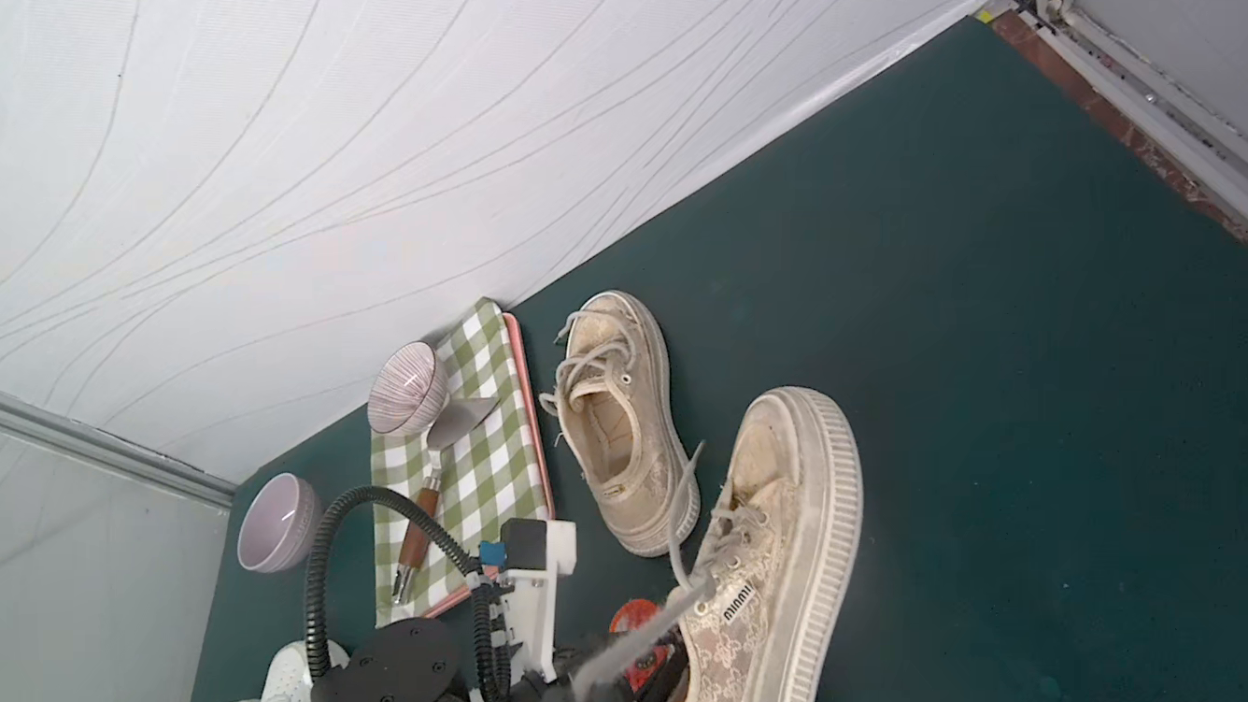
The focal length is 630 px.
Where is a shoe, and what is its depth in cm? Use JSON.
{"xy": [610, 396], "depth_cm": 51.4}
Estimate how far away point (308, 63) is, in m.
0.53
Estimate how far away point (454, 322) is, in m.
0.78
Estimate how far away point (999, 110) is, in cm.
51.3
